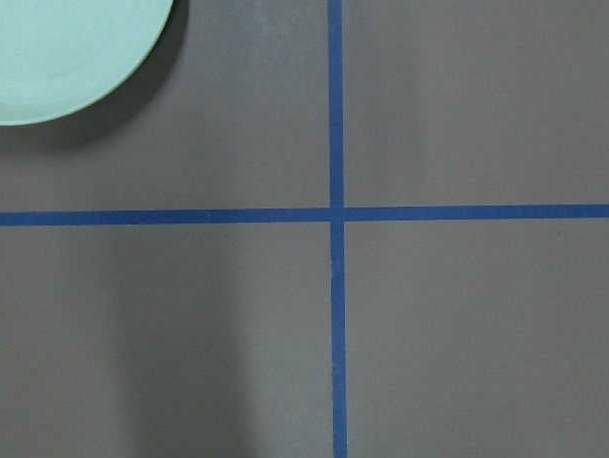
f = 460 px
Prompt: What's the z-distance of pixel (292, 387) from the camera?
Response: 33.8 cm from the camera.

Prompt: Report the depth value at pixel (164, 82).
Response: Close to 33.0 cm.

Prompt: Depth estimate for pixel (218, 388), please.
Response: The camera is 33.6 cm from pixel (218, 388).

